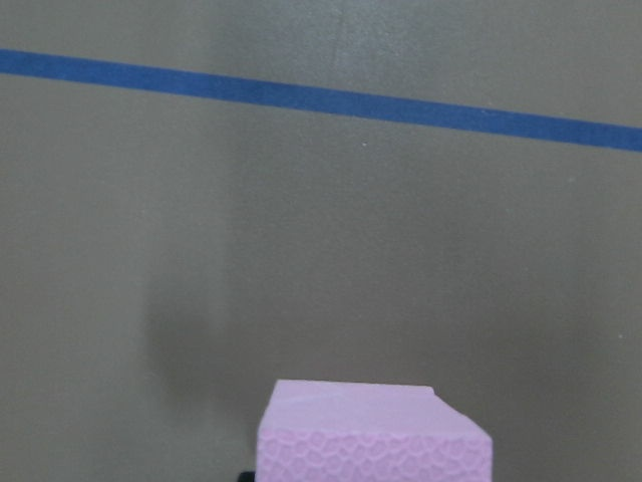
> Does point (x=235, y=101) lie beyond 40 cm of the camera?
nope
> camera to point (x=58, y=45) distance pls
18.5 cm
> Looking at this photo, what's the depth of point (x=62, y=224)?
18.0 cm
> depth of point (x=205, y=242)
18.1 cm
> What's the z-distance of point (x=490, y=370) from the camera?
18.2 cm
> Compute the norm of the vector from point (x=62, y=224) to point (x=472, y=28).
18.3 cm
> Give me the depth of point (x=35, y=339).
17.7 cm
